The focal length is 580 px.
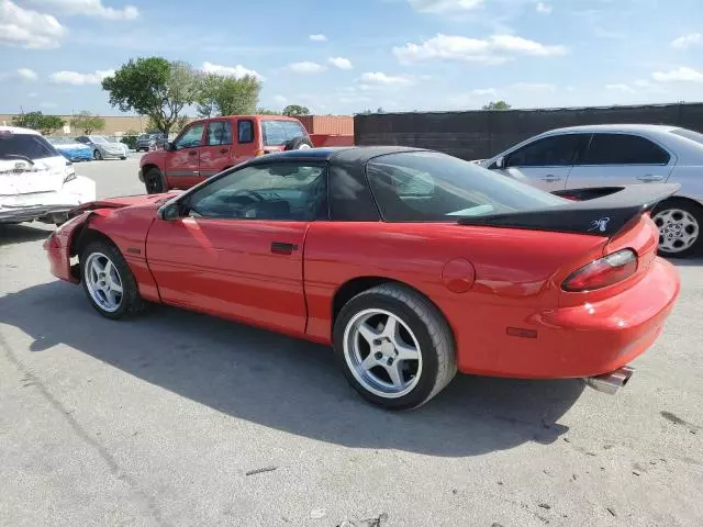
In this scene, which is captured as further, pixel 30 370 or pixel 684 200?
pixel 684 200

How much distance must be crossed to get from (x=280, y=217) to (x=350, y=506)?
5.93 ft

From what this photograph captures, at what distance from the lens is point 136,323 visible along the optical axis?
4.52 metres

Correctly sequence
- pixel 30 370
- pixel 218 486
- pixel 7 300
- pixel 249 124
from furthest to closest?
pixel 249 124 → pixel 7 300 → pixel 30 370 → pixel 218 486

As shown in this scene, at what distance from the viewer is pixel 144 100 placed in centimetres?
6256

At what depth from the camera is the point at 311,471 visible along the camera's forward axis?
256 centimetres

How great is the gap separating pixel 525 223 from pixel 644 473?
3.93 ft

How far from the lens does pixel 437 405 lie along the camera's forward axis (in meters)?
3.12

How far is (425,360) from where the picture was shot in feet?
9.34

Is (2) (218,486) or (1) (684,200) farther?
(1) (684,200)

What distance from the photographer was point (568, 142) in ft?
22.3

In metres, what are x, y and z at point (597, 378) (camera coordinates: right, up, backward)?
(1.15, -0.54, -2.71)

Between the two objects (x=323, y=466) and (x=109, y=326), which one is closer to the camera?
(x=323, y=466)

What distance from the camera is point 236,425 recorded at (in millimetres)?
2969

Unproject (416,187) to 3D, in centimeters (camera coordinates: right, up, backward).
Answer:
(37, 44, -331)

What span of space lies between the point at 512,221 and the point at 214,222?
199 cm

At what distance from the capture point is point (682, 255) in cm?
629

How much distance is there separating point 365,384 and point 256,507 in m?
0.97

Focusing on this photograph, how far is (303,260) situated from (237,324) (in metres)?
1.39

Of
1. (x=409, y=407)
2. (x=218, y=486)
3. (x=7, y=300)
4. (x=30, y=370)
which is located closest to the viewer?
(x=218, y=486)

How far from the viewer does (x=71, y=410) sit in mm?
3162

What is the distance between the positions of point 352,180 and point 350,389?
1200mm

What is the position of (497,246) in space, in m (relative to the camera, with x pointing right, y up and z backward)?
(0.67, 0.08, -2.67)
